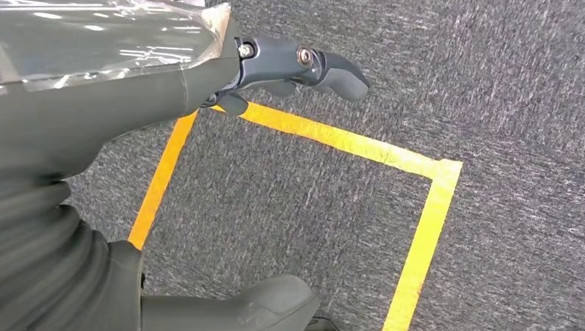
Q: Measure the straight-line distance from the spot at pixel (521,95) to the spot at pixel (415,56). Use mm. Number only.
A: 120
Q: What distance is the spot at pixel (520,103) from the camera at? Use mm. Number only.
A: 341
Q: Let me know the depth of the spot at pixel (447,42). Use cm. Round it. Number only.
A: 36
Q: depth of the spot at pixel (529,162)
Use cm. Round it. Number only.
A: 34
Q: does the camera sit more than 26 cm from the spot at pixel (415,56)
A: yep
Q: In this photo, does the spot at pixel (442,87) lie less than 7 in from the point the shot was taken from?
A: nope
